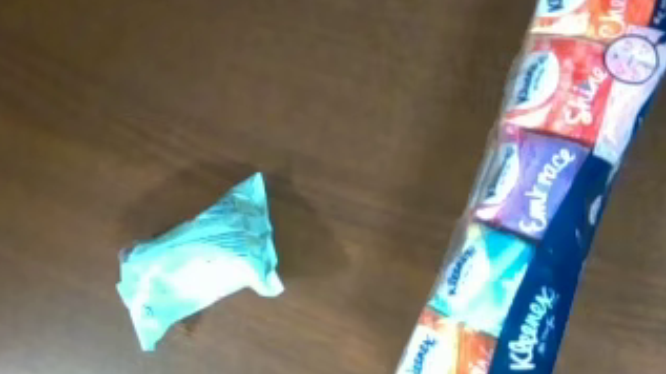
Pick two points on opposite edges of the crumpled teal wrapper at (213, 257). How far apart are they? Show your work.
Actual span ≈ 10.9 cm
Edges: (121, 298), (271, 232)
Span in the image = √((271 - 121)² + (298 - 232)²) = 164 px
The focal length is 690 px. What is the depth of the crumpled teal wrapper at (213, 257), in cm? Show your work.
Depth = focal length × actual span / span in the image = 690 × 10.9 / 164 = 45.9 cm
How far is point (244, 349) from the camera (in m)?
0.455
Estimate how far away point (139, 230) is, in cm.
49.0
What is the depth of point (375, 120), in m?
0.447
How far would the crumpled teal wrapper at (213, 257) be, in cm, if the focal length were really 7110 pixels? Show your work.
Depth = focal length × actual span / span in the image = 7110 × 10.9 / 164 = 472.6 cm
